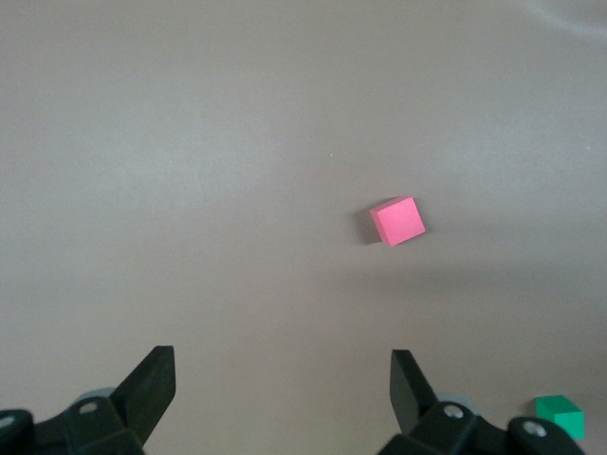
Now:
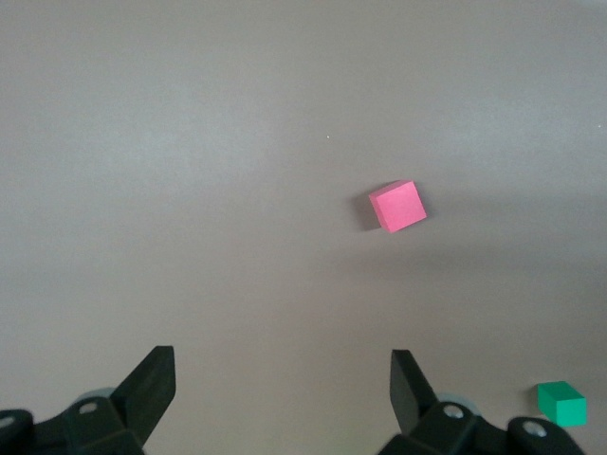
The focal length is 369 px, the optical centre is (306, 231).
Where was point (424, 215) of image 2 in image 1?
[423, 230]
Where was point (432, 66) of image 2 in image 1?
[429, 90]
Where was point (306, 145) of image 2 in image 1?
[311, 162]
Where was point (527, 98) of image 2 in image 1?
[520, 120]
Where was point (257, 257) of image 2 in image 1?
[262, 269]
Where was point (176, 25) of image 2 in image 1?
[190, 49]
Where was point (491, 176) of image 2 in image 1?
[487, 194]
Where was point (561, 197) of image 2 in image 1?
[554, 214]
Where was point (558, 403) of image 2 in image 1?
[556, 416]
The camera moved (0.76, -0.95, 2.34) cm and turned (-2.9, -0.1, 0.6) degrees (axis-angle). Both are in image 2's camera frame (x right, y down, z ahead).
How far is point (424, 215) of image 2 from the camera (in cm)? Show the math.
In image 1: (423, 230)
Lens distortion: small
Without the rotation = (423, 230) rotated by (2.9, 0.1, -0.6) degrees = (424, 210)
Disparity in y = 210 - 215 = -5 px, too small to triangulate
Depth ≈ 54.6 cm
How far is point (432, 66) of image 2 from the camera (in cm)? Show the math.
In image 1: (429, 90)
Lens distortion: small
Without the rotation = (429, 90) rotated by (2.9, 0.1, -0.6) degrees = (431, 67)
Disparity in x = 431 - 432 = -1 px, too small to triangulate
Depth ≈ 56.6 cm
